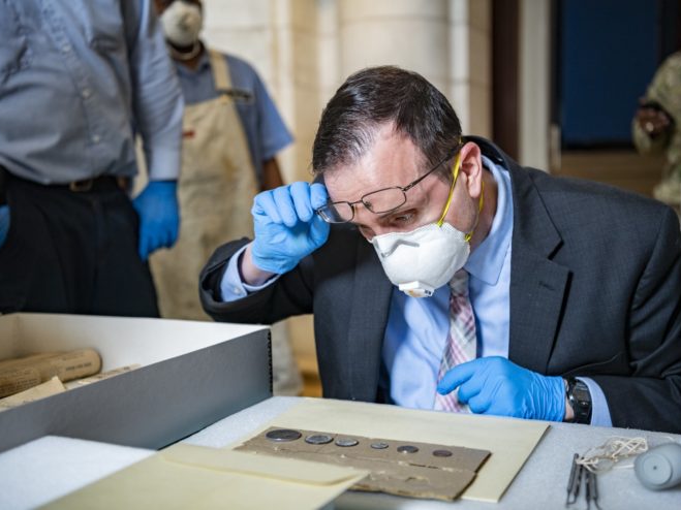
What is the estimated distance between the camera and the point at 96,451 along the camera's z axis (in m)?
0.78

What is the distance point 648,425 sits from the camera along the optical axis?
4.02 feet

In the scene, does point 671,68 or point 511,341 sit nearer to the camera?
point 511,341

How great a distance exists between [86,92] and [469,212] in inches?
41.5

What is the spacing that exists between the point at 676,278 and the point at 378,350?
0.50 metres

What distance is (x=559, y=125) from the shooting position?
439 centimetres

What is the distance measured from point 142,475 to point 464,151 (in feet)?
2.47

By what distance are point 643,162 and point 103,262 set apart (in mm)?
3658

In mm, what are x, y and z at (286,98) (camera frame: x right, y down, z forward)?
(-236, -687, 3634)

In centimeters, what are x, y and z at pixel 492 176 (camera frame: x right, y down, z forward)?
(26, -14, 142)

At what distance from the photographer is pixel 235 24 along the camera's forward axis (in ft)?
12.0

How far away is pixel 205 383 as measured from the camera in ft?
3.38

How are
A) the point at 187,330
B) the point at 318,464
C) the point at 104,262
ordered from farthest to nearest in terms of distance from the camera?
the point at 104,262, the point at 187,330, the point at 318,464

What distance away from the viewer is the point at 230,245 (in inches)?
61.7

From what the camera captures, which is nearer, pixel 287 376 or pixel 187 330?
pixel 187 330

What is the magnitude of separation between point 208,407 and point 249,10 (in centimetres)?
288

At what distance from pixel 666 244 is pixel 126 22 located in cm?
146

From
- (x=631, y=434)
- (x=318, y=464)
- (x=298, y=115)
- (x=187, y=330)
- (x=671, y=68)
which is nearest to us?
(x=318, y=464)

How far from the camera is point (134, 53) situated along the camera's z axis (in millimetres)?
2168

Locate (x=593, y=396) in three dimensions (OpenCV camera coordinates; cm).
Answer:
(37, 21, 121)

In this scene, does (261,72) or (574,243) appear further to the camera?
(261,72)

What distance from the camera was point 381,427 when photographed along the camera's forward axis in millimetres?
965

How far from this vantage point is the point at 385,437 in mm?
930
